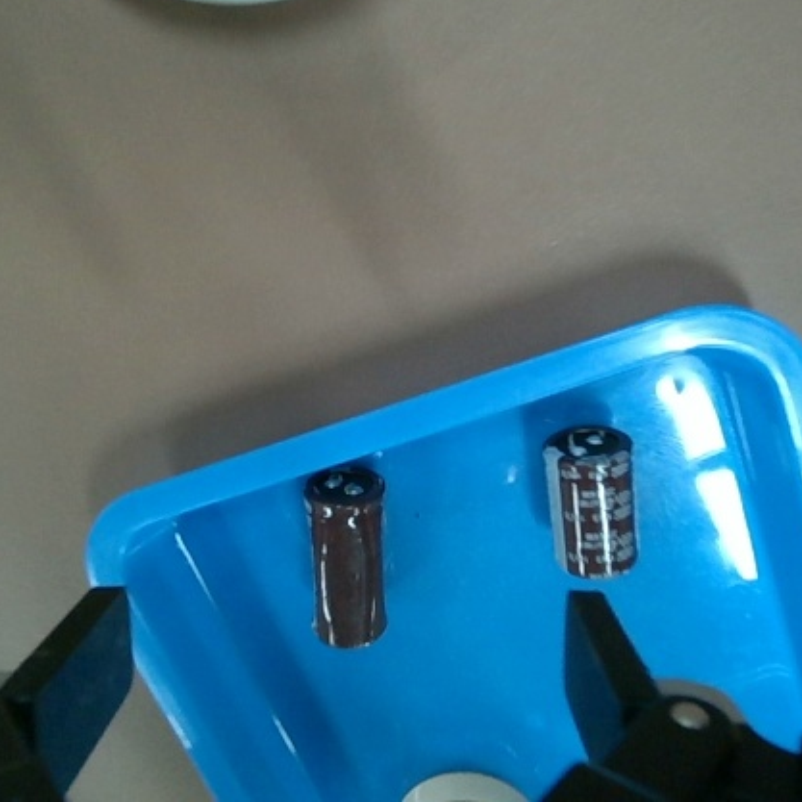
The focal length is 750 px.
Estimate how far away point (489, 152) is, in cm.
24.5
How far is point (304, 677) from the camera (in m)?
0.32
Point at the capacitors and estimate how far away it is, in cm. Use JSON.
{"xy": [347, 556], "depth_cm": 26.2}
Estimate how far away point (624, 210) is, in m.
0.25
